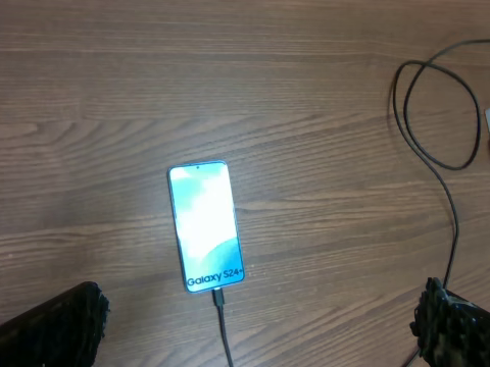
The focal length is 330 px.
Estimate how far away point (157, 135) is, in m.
0.42
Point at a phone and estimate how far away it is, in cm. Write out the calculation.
Position in the image: (200, 187)
Edge pixels: (196, 164), (215, 287)
Span in pixels = √((215 - 196)² + (287 - 164)²) = 124 px
Actual span ≈ 15.7 cm
Distance from the camera = focal length · actual span / span in pixels = 330 · 15.7 / 124 = 41.8 cm
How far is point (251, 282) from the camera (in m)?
0.44
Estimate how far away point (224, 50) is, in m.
0.47
